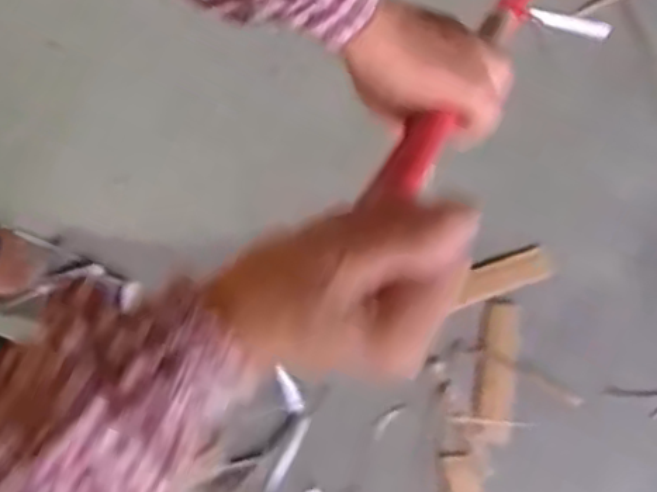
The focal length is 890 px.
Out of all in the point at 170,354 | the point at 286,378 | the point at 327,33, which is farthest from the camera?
the point at 286,378

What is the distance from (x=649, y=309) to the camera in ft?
3.822

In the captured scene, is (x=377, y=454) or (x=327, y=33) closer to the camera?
(x=327, y=33)

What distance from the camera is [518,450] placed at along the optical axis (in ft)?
3.739

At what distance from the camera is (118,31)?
1188mm

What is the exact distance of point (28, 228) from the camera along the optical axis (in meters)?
1.131

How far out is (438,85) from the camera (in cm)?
47.9

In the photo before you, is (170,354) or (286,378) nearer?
(170,354)

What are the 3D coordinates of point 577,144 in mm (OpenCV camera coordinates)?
(328, -135, 1182)

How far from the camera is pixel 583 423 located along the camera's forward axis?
1147 millimetres

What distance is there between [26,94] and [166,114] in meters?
0.185

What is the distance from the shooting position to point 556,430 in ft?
3.750

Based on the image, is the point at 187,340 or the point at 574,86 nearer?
the point at 187,340

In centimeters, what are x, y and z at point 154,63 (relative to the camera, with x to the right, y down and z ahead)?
(-23.7, -24.8, 119.4)

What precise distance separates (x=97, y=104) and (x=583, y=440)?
2.499ft

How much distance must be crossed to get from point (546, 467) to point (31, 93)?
816 mm

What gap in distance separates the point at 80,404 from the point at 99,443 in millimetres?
16

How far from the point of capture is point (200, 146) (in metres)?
1.187

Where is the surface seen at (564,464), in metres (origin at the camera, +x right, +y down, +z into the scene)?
(0.293, 0.271, 1.139)

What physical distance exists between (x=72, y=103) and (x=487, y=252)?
58.0 cm

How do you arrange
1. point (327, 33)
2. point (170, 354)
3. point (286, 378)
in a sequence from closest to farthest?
point (170, 354), point (327, 33), point (286, 378)

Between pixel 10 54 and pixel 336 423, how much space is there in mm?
643

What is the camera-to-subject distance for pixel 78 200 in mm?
1142
